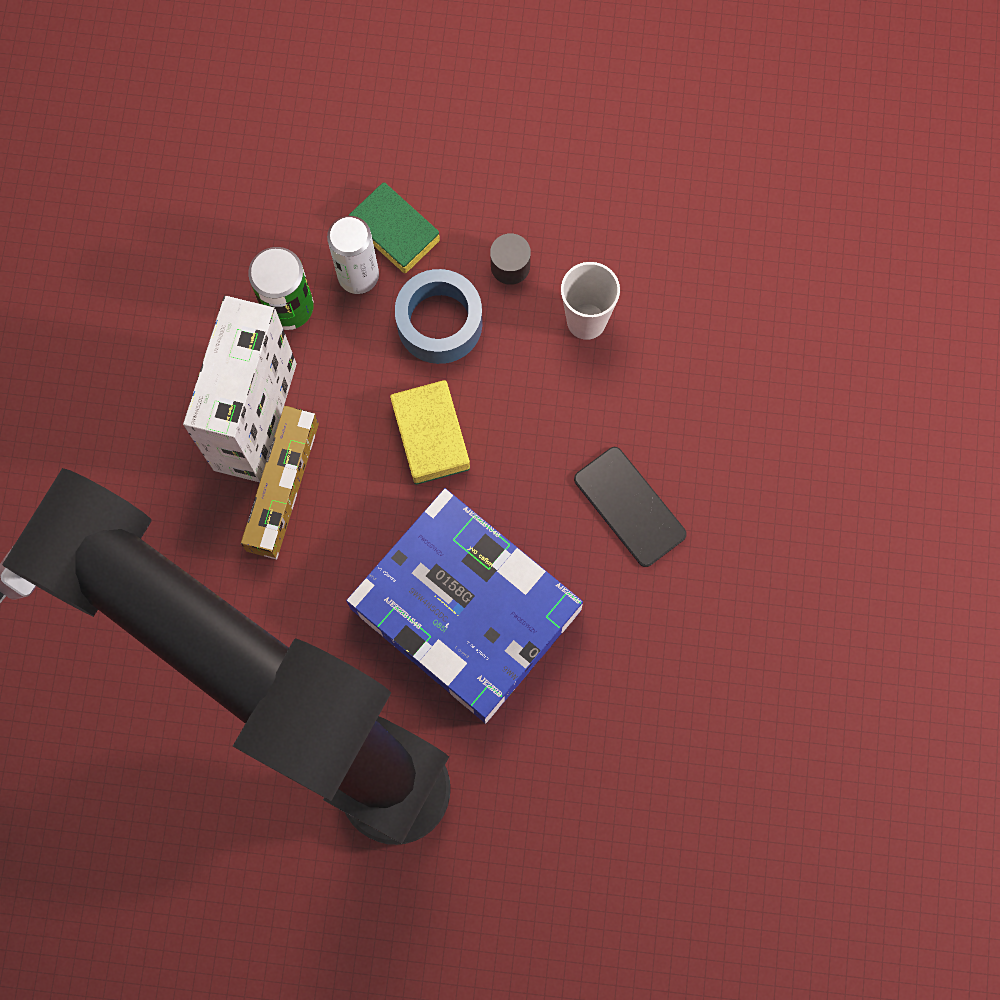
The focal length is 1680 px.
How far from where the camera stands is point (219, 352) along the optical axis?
192.3 centimetres

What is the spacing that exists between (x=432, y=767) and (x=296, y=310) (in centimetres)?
61.5

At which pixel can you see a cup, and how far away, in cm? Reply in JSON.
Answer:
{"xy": [589, 298], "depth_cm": 213.2}

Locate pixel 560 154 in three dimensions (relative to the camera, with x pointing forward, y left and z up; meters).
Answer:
(2.201, -0.079, 0.451)

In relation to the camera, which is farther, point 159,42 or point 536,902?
point 159,42

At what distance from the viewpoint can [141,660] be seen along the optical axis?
2044mm

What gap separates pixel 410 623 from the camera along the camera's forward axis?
1.988 m

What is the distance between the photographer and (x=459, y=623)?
6.522 ft

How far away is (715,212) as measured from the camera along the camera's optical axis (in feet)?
7.151

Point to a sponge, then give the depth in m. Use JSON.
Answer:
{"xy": [396, 227], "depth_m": 2.147}

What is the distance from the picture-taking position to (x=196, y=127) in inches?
87.13

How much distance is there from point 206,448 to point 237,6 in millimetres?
656

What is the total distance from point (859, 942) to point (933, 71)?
1124 mm

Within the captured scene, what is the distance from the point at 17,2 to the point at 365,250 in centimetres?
64.8

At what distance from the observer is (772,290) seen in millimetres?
2153

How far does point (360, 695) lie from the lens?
56.62 inches

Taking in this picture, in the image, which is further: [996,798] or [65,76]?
[65,76]

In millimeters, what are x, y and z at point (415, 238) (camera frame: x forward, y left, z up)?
(2143, 107, 333)
